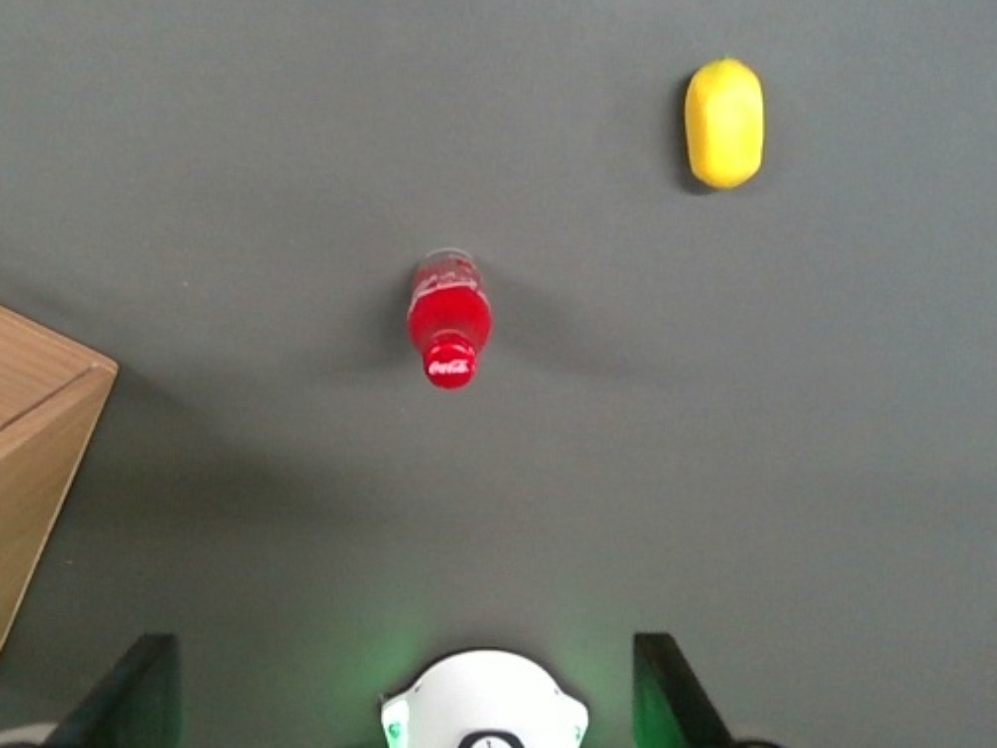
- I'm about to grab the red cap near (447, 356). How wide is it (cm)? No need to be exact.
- About 3 cm.
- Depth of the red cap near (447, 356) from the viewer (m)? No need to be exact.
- About 0.40 m.
